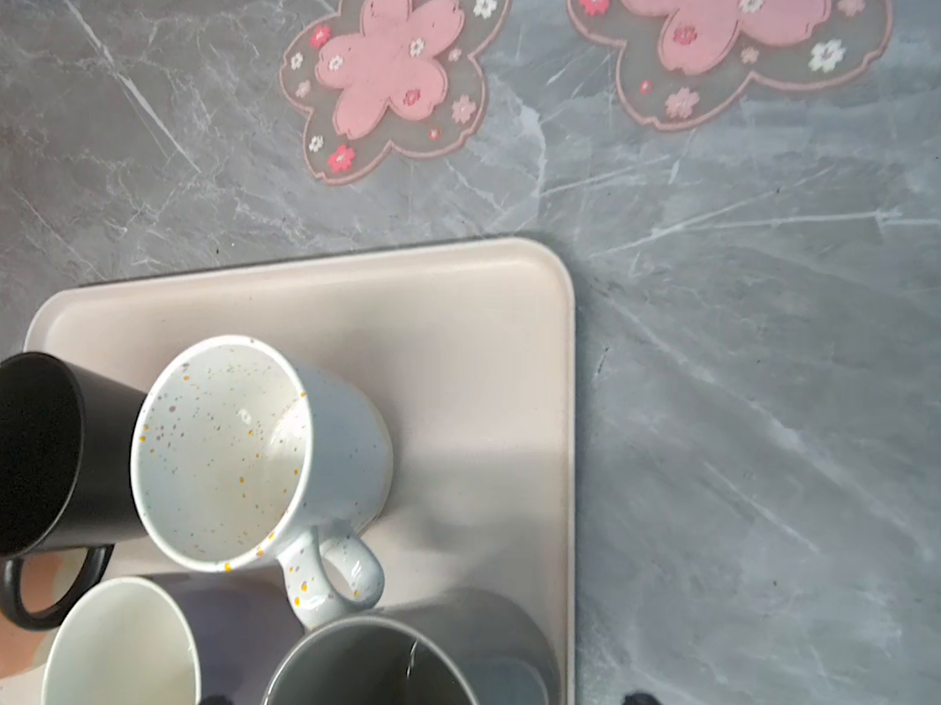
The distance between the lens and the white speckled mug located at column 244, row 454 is 317 millimetres.
